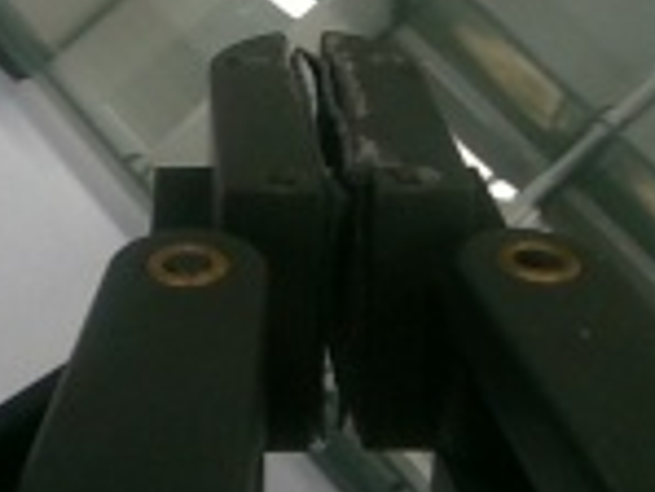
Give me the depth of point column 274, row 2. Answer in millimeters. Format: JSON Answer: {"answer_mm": 209}
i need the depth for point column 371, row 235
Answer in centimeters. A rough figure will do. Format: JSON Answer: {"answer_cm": 8}
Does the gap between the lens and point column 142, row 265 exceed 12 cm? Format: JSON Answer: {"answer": false}
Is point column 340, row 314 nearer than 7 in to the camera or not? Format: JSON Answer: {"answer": true}
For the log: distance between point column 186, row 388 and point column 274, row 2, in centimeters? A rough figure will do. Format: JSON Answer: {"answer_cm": 16}
